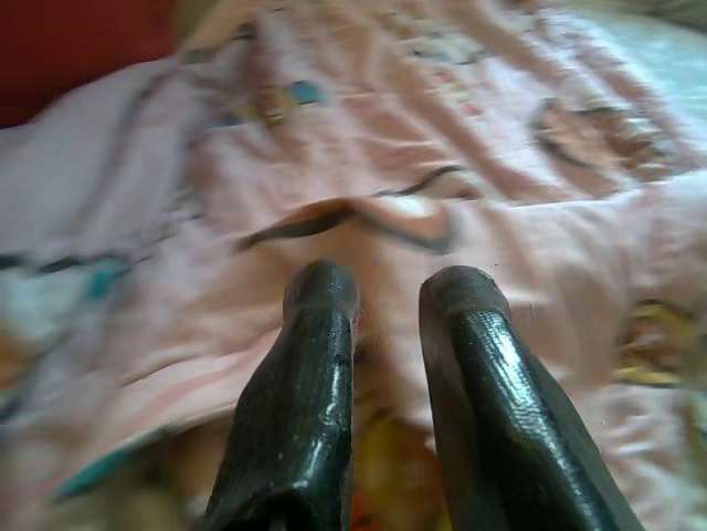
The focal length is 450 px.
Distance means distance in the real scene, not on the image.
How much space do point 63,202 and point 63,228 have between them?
21 mm

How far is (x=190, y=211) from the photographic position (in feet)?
1.20

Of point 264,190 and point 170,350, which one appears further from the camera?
point 264,190

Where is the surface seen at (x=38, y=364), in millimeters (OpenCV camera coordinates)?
(-176, 54, 247)

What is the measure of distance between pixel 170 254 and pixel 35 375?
111 millimetres

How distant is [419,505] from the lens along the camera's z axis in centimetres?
20.4

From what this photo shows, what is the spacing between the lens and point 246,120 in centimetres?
46.3

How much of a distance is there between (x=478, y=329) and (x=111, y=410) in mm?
185

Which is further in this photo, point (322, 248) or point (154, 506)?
point (322, 248)

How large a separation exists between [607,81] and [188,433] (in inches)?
29.30

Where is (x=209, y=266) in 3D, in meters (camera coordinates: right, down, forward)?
(-0.102, -0.001, 0.315)

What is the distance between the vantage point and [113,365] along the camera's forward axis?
25.6 centimetres

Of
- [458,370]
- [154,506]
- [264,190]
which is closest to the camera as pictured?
[458,370]

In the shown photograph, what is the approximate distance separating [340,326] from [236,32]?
0.63m

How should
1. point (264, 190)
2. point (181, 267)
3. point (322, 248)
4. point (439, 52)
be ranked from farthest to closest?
point (439, 52), point (264, 190), point (181, 267), point (322, 248)

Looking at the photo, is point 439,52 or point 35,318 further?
point 439,52

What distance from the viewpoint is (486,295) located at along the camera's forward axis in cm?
8.4

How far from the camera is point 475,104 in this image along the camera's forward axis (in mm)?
587

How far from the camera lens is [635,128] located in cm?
56.0

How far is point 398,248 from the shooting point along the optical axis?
0.24 metres

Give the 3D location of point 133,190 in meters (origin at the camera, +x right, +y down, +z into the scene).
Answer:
(-0.168, -0.058, 0.337)

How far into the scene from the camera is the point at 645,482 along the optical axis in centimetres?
25.4

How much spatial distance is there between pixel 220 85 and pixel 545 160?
1.254 ft
